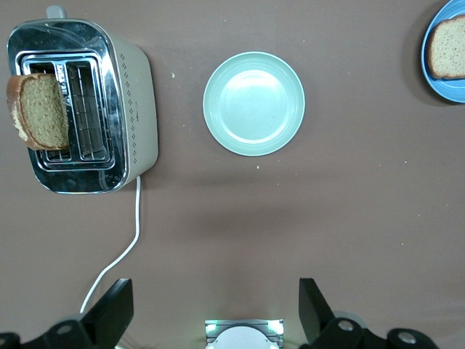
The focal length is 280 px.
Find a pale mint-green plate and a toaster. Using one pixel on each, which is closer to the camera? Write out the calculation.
Pale mint-green plate: pixel (254, 98), depth: about 56.4 cm
Toaster: pixel (102, 73), depth: about 39.2 cm
Compare the depths: 39.2 < 56.4
Closer to the camera: toaster
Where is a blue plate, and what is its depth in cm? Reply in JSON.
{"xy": [451, 90], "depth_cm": 55.0}
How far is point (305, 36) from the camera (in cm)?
54.1
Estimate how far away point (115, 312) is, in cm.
12.8
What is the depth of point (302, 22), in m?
0.534
